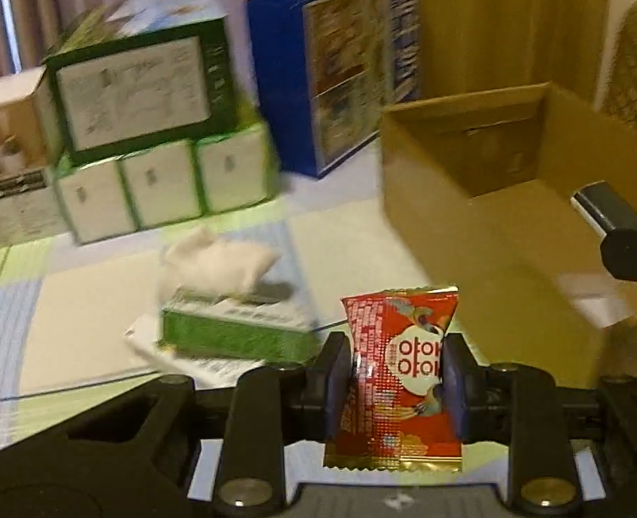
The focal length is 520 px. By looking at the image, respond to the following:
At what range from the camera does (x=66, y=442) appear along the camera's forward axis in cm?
7.2

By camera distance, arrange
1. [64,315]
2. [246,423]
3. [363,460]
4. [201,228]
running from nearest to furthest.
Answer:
[246,423]
[363,460]
[201,228]
[64,315]

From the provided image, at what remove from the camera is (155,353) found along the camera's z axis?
0.405 m

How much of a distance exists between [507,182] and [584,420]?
53.9 cm

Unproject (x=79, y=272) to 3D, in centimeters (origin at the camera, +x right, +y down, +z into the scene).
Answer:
(-26.7, 1.9, 53.3)

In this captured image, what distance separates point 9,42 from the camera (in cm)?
121.1

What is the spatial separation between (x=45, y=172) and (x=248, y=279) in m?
0.305

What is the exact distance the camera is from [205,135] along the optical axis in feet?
1.797

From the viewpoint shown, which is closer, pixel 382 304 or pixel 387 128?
pixel 382 304

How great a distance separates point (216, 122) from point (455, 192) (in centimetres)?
29.6

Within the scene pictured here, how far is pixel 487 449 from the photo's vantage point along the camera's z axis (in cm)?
32.5

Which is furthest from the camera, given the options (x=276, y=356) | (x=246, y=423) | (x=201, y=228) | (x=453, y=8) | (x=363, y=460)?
(x=453, y=8)

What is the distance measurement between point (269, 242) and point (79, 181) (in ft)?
0.740

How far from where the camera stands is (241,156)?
56.7 cm

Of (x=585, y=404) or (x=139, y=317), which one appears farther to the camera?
(x=139, y=317)

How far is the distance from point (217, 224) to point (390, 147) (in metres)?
0.223

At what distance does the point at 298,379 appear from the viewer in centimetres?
11.4

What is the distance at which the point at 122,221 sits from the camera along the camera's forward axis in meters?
0.571

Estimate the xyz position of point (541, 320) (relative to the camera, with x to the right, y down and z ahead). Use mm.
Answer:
(132, 39, 290)

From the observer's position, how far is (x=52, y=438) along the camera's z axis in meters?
0.073

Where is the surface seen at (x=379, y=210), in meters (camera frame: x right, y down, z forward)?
(0.068, -0.054, 0.577)

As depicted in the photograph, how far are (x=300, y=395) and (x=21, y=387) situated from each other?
415mm

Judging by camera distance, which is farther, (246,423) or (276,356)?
(276,356)
